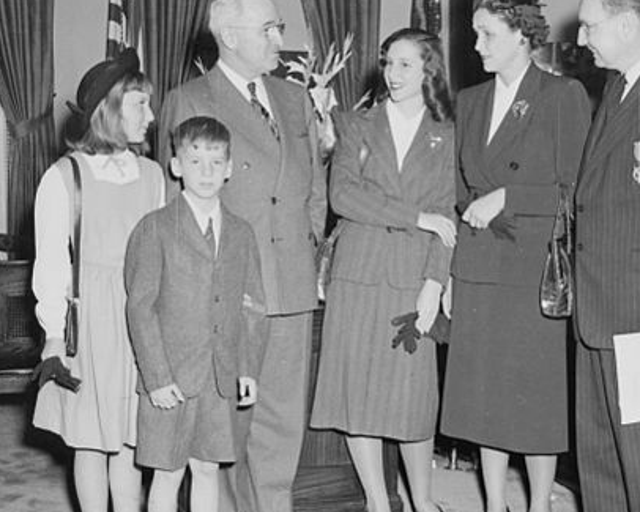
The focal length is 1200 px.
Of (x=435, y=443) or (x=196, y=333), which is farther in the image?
(x=435, y=443)

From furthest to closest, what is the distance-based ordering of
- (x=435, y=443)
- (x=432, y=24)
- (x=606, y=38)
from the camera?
1. (x=432, y=24)
2. (x=435, y=443)
3. (x=606, y=38)

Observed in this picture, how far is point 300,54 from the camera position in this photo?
26.1ft

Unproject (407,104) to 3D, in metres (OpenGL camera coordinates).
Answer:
(0.27, 0.47, -3.69)

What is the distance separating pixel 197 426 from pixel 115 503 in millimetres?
375

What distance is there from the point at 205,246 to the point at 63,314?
1.44 feet

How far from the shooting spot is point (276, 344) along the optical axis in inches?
146

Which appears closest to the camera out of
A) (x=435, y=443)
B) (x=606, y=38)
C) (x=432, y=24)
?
(x=606, y=38)

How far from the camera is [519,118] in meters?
3.52

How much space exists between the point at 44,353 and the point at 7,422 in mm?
2258

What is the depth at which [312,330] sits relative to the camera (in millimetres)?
3993

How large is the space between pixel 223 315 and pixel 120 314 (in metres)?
0.29

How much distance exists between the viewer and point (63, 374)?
3.33 metres

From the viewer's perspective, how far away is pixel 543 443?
3558 millimetres

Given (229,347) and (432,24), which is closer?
(229,347)

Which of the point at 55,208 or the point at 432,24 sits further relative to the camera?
the point at 432,24

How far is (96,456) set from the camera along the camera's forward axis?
350 centimetres

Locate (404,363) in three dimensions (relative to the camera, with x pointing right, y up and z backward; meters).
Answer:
(0.26, -0.33, -3.73)

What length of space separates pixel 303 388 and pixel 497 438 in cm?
63

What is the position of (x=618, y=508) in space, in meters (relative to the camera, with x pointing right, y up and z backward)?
(0.89, -0.75, -3.52)

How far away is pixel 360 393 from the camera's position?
3772 millimetres

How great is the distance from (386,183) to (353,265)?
275 millimetres

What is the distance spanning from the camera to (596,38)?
3282 millimetres
